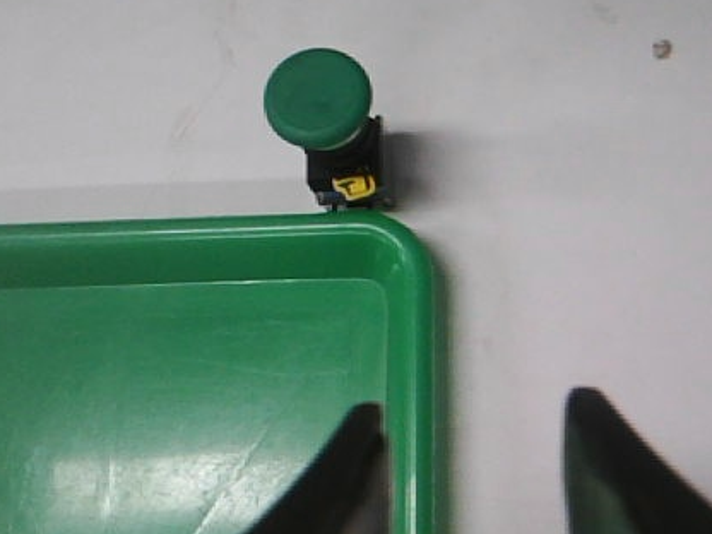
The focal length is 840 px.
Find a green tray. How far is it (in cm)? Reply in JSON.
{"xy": [136, 379], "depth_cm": 34.3}
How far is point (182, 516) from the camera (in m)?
0.322
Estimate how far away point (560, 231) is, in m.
0.353
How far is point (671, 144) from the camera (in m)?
0.363
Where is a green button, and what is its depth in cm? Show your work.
Pixel: (319, 94)
Opposite edges: (264, 99), (370, 99)
Span in pixels = 370 − 264 = 106 px
Real span ≈ 3.7 cm
Depth = focal length × real span ÷ span in pixels = 840 × 3.7 ÷ 106 = 29.3 cm
